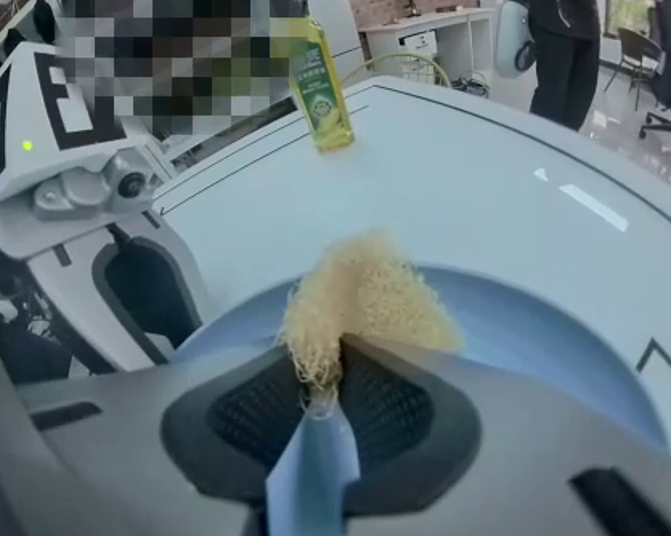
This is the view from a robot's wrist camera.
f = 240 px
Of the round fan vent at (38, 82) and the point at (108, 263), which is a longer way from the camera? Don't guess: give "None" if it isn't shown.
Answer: None
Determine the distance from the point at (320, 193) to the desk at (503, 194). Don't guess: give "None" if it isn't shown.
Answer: Approximately 0.165m.
